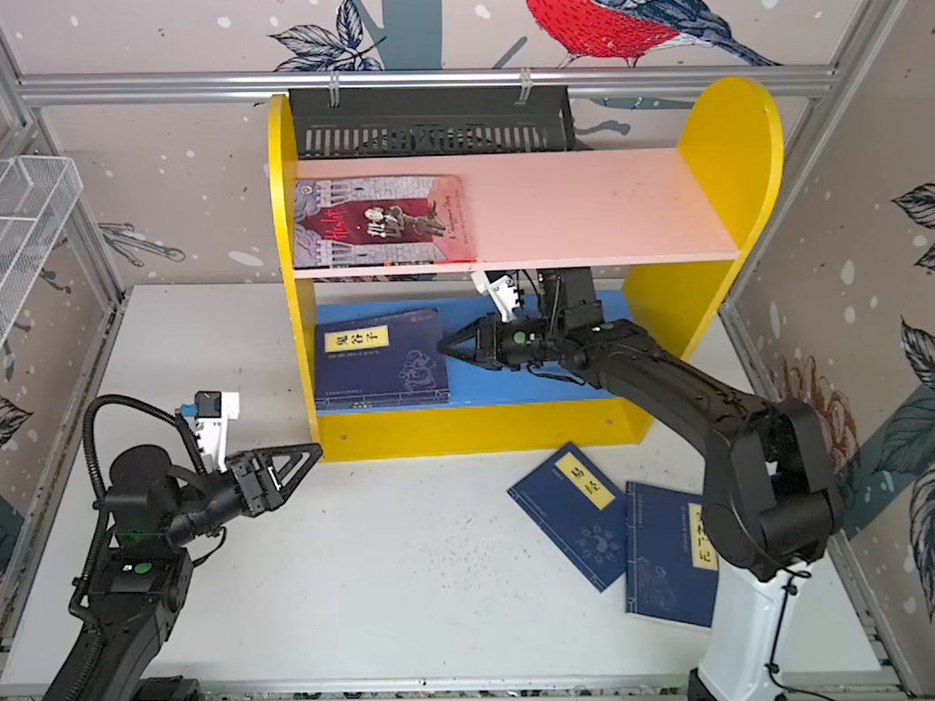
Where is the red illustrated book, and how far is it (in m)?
(398, 218), 0.724 m
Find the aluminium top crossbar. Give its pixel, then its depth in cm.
(749, 81), 67.8 cm
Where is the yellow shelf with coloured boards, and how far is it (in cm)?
(666, 235), 72.1 cm
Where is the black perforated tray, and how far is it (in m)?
(495, 120), 0.957 m
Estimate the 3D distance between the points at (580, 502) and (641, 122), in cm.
59.6
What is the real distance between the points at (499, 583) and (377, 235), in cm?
49.9
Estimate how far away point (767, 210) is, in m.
0.662
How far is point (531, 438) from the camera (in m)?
1.008
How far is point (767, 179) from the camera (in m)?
0.647
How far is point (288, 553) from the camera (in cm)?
90.2
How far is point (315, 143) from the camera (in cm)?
94.5
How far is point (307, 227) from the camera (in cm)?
71.4
